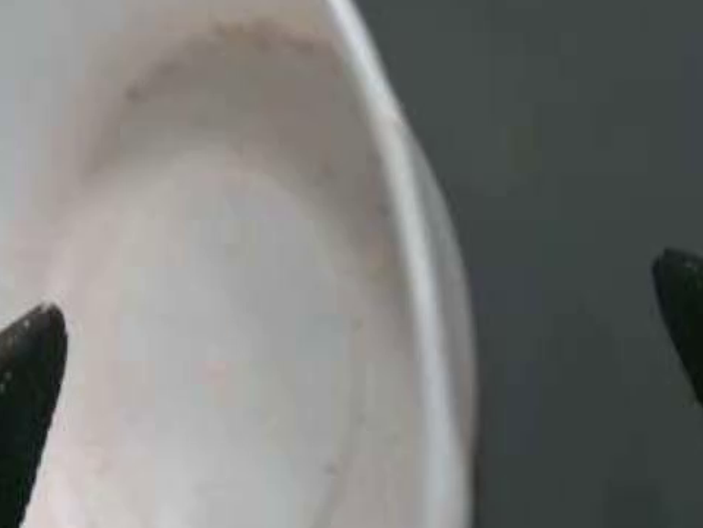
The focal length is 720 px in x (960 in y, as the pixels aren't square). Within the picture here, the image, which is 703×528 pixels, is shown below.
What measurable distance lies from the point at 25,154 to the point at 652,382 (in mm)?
224

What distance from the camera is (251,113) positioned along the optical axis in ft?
0.876

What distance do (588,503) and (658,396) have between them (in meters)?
0.031

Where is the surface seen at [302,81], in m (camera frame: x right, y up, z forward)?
(-0.018, 0.049, 0.258)

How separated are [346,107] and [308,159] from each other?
0.77 inches

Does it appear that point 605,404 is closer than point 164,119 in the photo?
Yes

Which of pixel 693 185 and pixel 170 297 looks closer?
pixel 693 185

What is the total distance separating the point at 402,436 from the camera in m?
0.239

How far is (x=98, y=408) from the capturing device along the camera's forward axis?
0.288 m

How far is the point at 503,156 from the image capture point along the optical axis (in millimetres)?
229

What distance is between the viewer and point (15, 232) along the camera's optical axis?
0.273 metres

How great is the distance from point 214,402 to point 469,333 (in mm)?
100

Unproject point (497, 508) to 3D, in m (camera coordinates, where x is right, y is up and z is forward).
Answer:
(0.044, -0.057, 0.228)

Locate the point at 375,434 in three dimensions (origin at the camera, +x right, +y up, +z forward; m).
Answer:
(0.007, -0.043, 0.243)

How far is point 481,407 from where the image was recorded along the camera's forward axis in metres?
0.231

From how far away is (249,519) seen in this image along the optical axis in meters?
0.263

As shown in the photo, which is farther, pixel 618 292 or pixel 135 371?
pixel 135 371

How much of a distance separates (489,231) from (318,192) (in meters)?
0.061

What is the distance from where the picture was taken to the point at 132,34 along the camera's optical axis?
26.5cm

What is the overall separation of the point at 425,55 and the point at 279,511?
5.14 inches

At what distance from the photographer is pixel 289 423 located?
0.845ft
